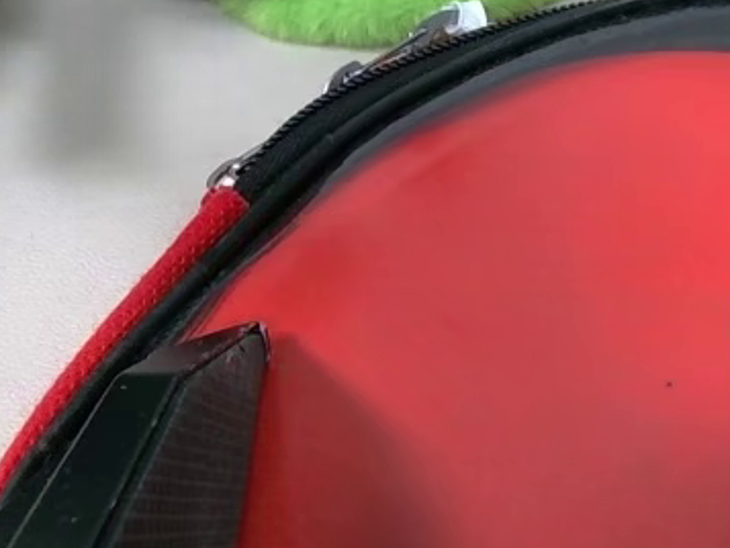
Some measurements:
Input: What's the depth of point column 563, row 301 in this frame (centimeters)? Just the number.
Output: 10.6
Input: From this vantage point, how far off is point column 540, row 434 (centimeters)? Just the number.
Output: 9.8
Input: How much distance lies between point column 52, row 430 and point column 718, row 463, point to point (centimeters)? Just the number.
Output: 8.2
Input: how far away is point column 718, row 463 from the camera in this shot
Answer in centimeters. Just the number.
Output: 9.3
Input: Farther one, point column 628, row 542 or point column 154, row 315?
Output: point column 154, row 315
Input: In the actual world, point column 154, row 315 is how far from point column 540, row 434 (centimeters)? Just the number.
Output: 5.3
